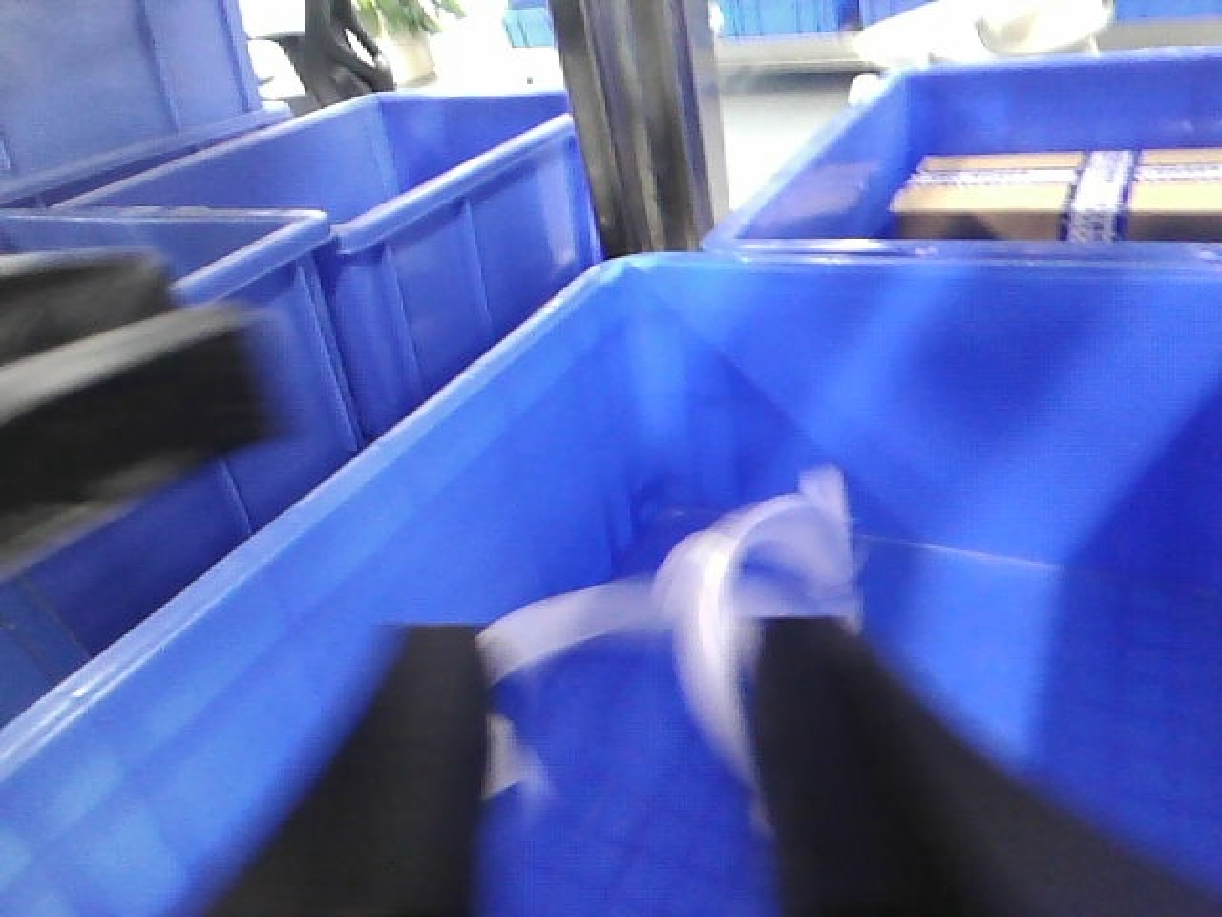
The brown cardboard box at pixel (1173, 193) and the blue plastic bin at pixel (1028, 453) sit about 358 mm from each other.
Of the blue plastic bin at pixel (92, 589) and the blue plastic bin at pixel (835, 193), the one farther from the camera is the blue plastic bin at pixel (835, 193).
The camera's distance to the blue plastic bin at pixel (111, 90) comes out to 948 mm.
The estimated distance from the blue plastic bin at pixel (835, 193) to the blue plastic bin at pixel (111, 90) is 729 mm.
